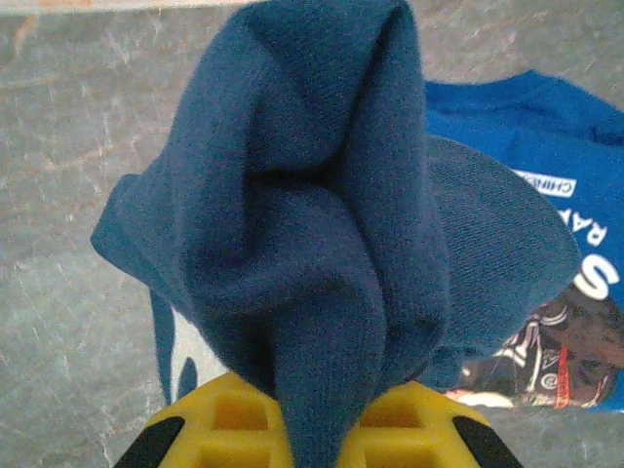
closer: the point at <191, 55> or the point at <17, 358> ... The point at <17, 358>
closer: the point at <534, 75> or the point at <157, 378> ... The point at <157, 378>
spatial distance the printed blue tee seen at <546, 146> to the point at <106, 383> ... 13.6 inches
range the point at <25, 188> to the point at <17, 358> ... 4.6 inches
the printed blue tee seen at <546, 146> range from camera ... 10.7 inches
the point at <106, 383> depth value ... 9.9 inches
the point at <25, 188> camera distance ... 10.6 inches
